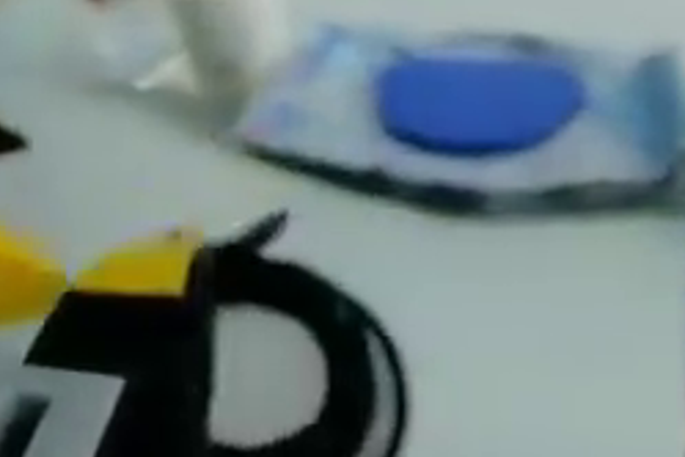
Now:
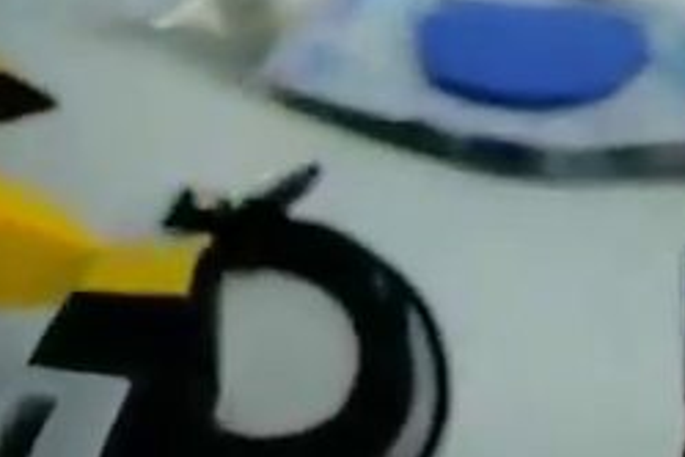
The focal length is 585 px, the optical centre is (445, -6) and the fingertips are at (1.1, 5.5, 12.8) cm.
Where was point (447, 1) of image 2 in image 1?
[401, 58]
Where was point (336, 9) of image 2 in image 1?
[301, 70]
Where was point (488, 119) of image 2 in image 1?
[438, 166]
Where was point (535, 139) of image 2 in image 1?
[479, 182]
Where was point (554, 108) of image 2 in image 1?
[497, 154]
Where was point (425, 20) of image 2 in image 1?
[383, 76]
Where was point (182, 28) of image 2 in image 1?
[161, 90]
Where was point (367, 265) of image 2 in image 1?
[331, 299]
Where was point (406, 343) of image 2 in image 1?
[368, 366]
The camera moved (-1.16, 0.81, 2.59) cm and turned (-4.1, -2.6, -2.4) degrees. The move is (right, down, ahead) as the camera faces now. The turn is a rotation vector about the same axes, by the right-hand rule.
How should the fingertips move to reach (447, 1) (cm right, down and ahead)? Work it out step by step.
Match in image 1: (401, 58)
Lens distortion: small
Corrected for the turn = (401, 58) rotated by (4.1, 2.6, 2.4) degrees = (426, 14)
Parallax in x = 426 − 447 = -21 px
Pixels from centre = 426 − 445 = -19 px
Depth = (focal length × move right − pixels from centre × move ahead) ÷ parallax = (585 × (-1.16) − (-19) × 2.59) ÷ (-21) = (-678.6 − (-49.21)) ÷ (-21) = -629.39 ÷ (-21) = 30.0 cm
Right of the camera = (x − centre x) × depth ÷ focal length = (447 − 445) × 30.0 ÷ 585 = 0.1 cm
Down from the camera = (y − centre y) × depth ÷ focal length = (1 − (-6)) × 30.0 ÷ 585 = 0.4 cm
From the fingertips = (right, down, depth) − fingertips = (0.1, 0.4, 30.0) − (1.1, 5.5, 12.8) = (-1.0, -5.1, 17.2) cm
Is that point where the fingertips would close? no
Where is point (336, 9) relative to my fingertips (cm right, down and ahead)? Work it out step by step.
Match in image 1: (301, 70)
Lens distortion: too large to triangulate
Depth ≈ 28.5 cm
Right of the camera = (x − centre x) × depth ÷ focal length = (336 − 445) × 28.5 ÷ 585 = -5.3 cm
Down from the camera = (y − centre y) × depth ÷ focal length = (9 − (-6)) × 28.5 ÷ 585 = 0.7 cm
From the fingertips = (right, down, depth) − fingertips = (-5.3, 0.7, 28.5) − (1.1, 5.5, 12.8) = (-6.4, -4.8, 15.7) cm
Is that point where the fingertips would close? no
